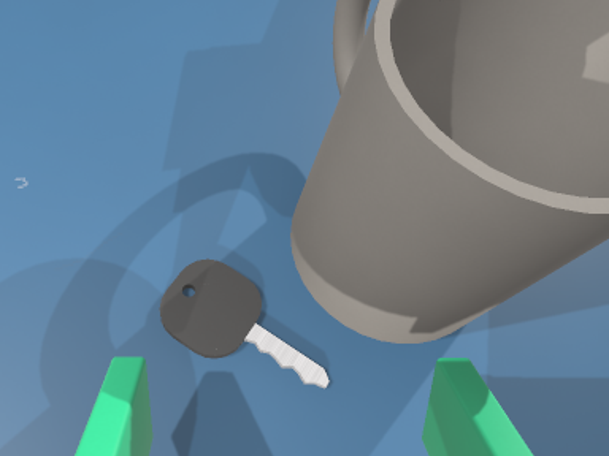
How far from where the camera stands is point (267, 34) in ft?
0.681

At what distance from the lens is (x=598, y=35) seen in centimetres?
12.8

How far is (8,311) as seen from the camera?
5.39 inches

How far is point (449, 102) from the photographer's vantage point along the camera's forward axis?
0.160 m

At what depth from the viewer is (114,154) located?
0.168 meters

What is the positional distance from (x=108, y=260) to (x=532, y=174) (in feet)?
0.407

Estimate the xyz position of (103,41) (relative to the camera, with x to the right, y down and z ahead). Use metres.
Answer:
(-0.074, -0.068, 0.189)

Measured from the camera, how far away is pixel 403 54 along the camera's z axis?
0.456 feet

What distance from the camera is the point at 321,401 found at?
0.477 ft

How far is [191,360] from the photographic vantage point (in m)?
0.142

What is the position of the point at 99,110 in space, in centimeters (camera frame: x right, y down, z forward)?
(-7.1, -4.0, 17.5)
